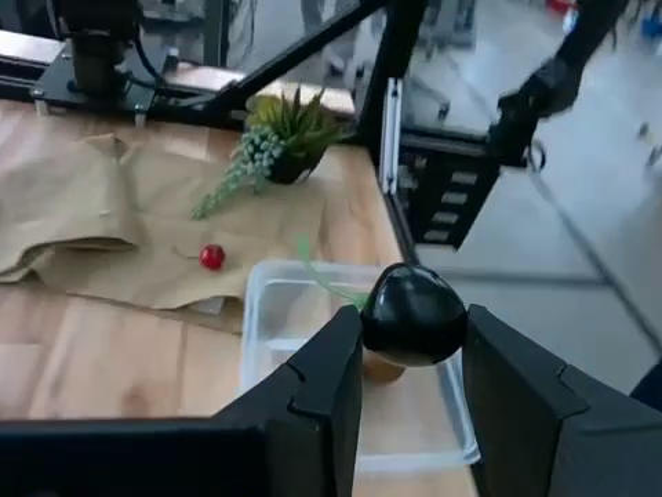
Going by depth from the camera, is the spot at pixel x=562, y=401 the nearer one relative to the dark round berry @ x=414, y=316? Return JSON.

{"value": true}

Is the separation between the tupperware @ x=410, y=418 and the camera under 0.8 m? Return JSON.

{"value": true}

Say how far the dark round berry @ x=414, y=316 is from the spot at pixel x=264, y=318. Give it in m. A rough figure will do. Return JSON.

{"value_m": 0.32}

